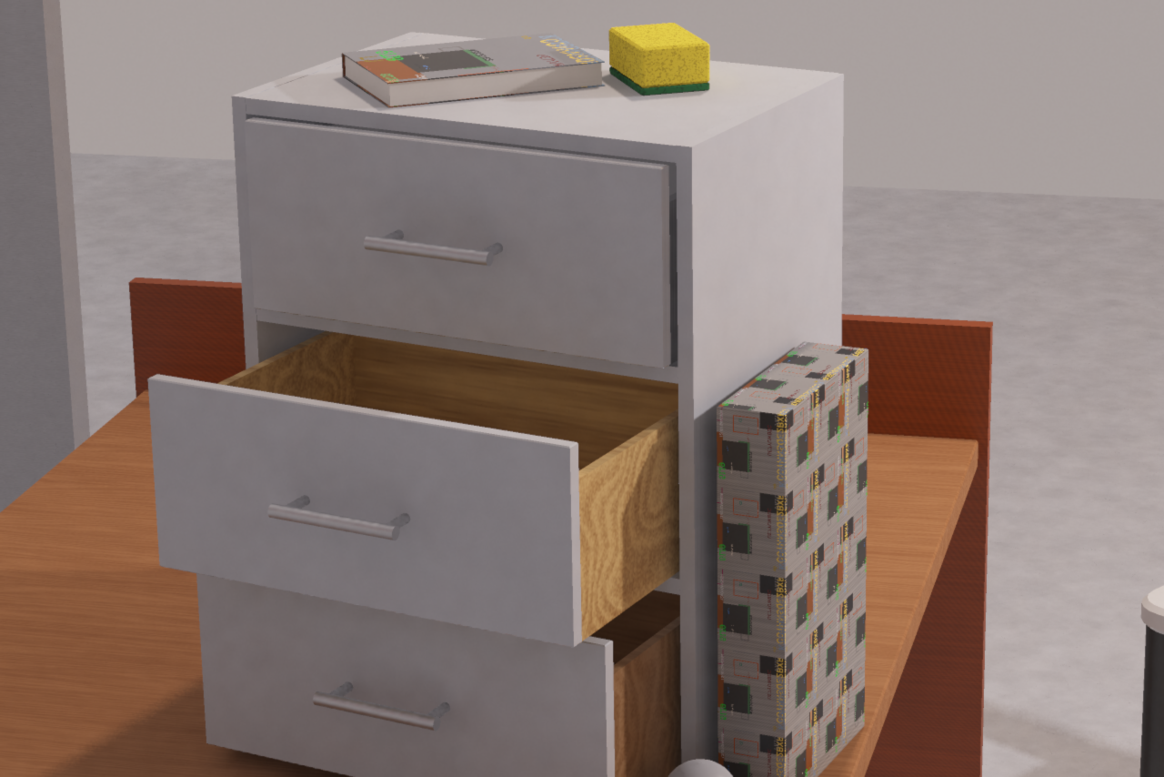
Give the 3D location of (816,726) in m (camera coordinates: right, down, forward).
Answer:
(0.183, 0.265, 2.472)

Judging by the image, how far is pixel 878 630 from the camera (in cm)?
277.5

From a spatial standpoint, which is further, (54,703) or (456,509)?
(54,703)

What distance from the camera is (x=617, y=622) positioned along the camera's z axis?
2642 millimetres

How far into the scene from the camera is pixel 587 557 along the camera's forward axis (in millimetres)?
2281

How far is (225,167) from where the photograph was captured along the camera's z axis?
286.43 inches

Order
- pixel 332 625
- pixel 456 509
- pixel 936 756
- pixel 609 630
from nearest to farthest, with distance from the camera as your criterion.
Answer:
1. pixel 456 509
2. pixel 332 625
3. pixel 609 630
4. pixel 936 756

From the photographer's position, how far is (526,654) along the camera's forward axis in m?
2.358

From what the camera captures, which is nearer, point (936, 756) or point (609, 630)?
point (609, 630)

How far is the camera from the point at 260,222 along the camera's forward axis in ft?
8.156

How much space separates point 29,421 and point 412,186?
135.5 cm

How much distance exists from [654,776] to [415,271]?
0.430m

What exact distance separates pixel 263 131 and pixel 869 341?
3.185ft

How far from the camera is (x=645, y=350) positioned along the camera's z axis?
7.701 ft

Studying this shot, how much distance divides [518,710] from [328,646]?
170mm

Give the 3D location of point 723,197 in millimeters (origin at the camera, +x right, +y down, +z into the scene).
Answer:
(105, -142, 2351)

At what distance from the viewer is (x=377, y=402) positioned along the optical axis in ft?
8.659

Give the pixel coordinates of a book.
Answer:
[471, 69]
